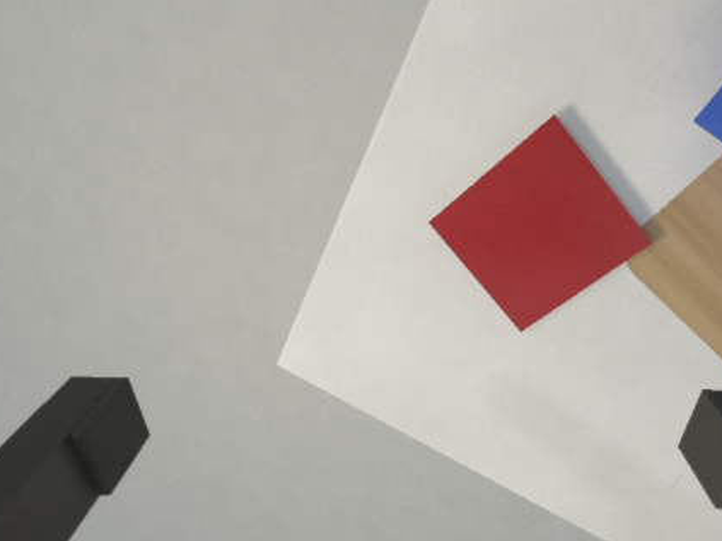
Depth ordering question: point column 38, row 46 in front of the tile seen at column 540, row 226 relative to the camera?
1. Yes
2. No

2

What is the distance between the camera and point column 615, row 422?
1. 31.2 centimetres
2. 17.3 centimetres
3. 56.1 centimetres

2

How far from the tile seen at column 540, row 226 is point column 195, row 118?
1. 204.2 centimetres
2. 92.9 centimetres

2

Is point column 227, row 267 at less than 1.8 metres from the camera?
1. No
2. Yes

2

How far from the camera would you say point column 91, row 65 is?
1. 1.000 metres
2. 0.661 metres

1

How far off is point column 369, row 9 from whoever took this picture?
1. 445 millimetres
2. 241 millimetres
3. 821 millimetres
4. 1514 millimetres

3

